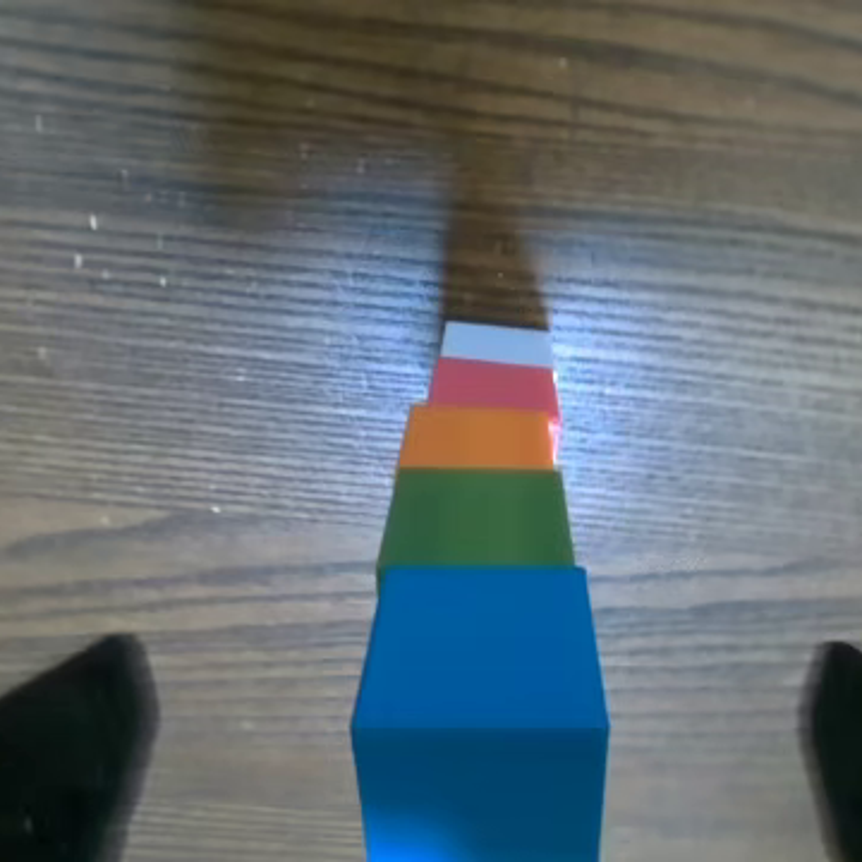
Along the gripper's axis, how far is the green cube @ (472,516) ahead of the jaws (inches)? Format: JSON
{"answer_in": 1.2}
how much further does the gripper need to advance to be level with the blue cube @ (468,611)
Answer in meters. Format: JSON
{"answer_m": 0.011}
